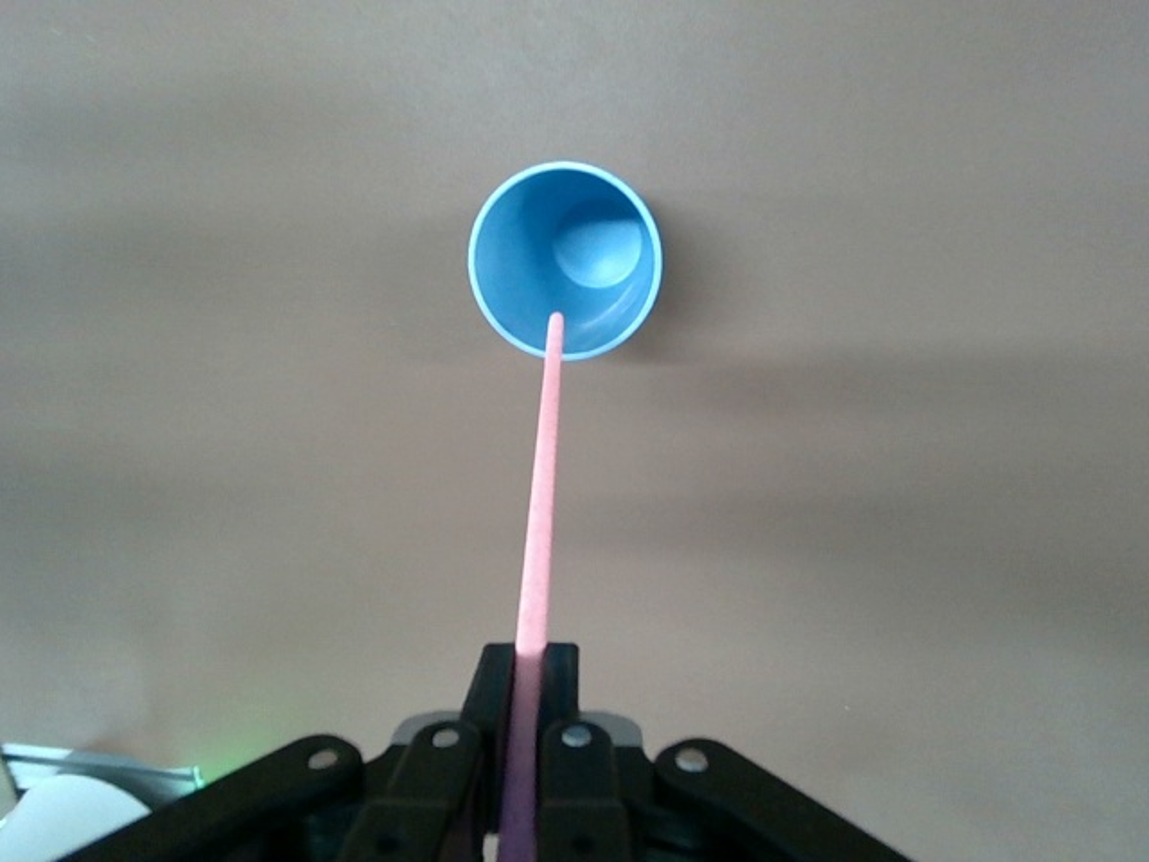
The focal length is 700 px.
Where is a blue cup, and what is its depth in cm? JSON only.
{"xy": [564, 237], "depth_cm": 36.5}
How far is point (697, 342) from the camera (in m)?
0.384
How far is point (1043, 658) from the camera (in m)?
0.417
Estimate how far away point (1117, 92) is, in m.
0.315
